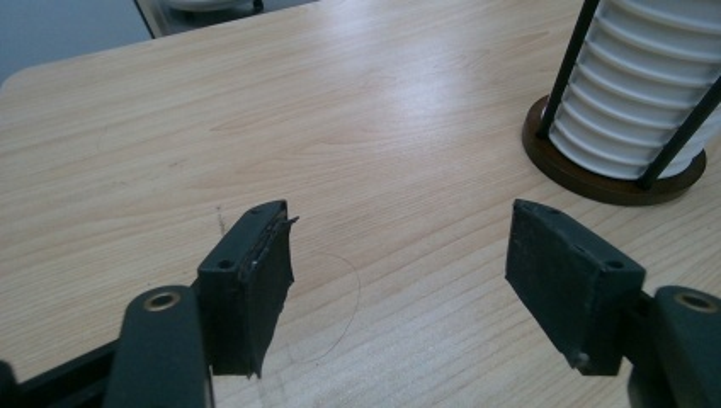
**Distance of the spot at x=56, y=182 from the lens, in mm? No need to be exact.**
250 mm

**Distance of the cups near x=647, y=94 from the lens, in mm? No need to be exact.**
179 mm

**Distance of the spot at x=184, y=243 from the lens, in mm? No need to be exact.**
214 mm

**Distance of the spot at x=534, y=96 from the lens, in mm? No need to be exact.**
293 mm

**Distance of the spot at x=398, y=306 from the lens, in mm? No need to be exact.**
184 mm

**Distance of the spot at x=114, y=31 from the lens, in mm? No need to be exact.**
1227 mm

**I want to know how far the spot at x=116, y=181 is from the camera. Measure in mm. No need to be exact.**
250 mm

